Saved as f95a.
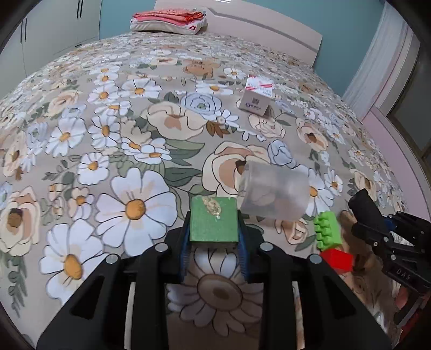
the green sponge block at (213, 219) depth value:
9.9 cm.
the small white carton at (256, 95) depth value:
22.8 cm.
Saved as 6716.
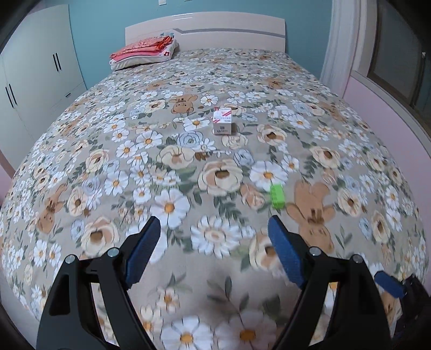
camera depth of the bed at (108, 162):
36.0 cm.
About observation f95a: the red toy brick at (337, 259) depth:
11.7 cm.
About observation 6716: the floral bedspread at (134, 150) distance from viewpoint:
38.2 cm.
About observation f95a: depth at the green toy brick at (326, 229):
13.8 cm.
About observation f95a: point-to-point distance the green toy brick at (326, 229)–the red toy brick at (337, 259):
3.7 cm.
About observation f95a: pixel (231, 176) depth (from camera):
17.0 cm.
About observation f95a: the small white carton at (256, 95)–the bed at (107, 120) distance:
21.6 cm.
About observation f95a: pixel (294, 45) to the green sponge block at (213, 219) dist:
187.9 cm.
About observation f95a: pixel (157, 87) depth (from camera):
24.7 cm.
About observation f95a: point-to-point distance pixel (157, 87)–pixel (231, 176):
20.7 cm.
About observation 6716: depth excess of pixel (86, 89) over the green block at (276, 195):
136.9 cm.
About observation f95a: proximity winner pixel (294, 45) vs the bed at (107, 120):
The bed at (107, 120).
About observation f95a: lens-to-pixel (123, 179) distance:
13.5 cm.
